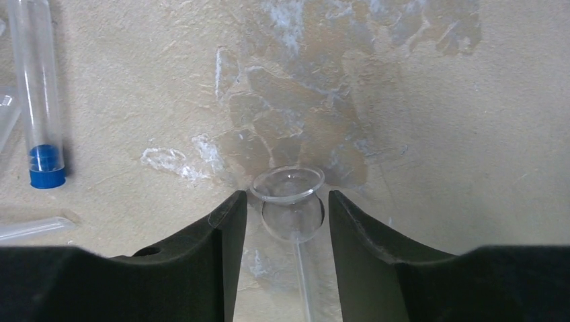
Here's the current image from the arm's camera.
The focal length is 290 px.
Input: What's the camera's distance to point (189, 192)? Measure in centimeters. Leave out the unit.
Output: 15.4
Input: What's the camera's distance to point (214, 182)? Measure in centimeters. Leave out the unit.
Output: 15.3
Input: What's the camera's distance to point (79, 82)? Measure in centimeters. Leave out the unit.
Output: 13.0
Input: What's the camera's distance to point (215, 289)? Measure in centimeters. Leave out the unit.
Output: 8.7
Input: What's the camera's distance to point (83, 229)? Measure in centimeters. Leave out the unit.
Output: 15.8
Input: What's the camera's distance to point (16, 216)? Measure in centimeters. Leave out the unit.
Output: 15.2
